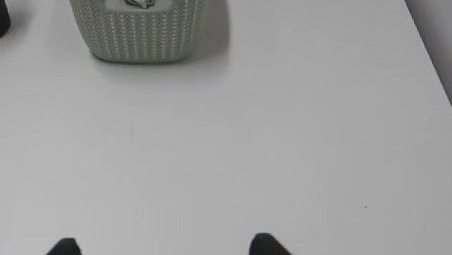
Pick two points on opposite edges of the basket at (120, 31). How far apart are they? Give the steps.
Actual size ≈ 13.0 cm
Edges: (74, 13), (204, 13)
Apparent size = 204 − 74 = 130 px
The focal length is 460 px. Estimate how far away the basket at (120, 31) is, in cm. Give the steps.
Depth = focal length × actual size / apparent size = 460 × 13.0 / 130 = 46.0 cm
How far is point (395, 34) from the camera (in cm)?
53.9
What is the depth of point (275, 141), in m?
0.44
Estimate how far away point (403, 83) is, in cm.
49.1
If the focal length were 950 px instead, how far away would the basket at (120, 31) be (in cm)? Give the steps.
Depth = focal length × actual size / apparent size = 950 × 13.0 / 130 = 95.0 cm
